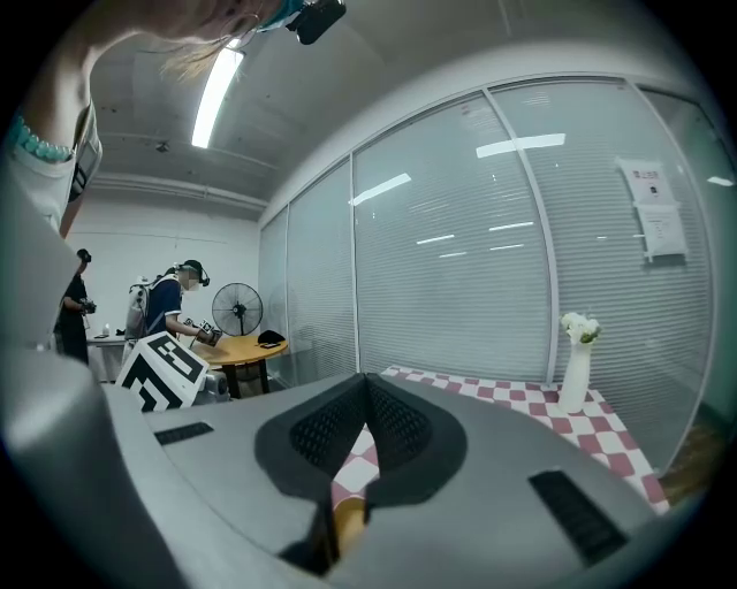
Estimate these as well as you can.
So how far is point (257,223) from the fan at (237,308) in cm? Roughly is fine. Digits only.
153
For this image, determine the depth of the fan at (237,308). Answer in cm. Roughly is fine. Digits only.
210
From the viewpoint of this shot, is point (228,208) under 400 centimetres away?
yes
